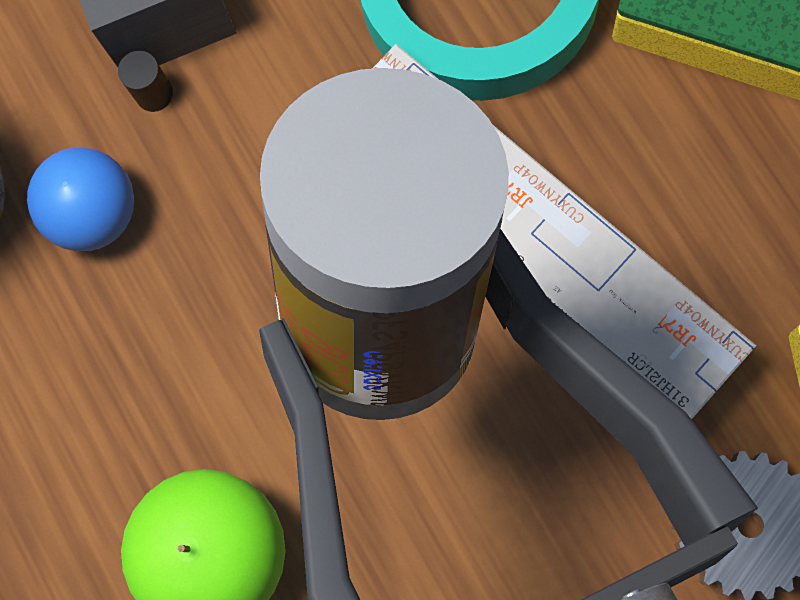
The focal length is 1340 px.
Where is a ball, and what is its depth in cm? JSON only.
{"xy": [80, 199], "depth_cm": 53.1}
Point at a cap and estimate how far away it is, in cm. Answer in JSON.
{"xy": [145, 81], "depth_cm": 55.4}
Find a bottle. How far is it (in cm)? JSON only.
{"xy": [383, 235], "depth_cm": 31.3}
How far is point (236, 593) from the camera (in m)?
0.488
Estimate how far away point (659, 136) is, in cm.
56.4
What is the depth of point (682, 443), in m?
0.355
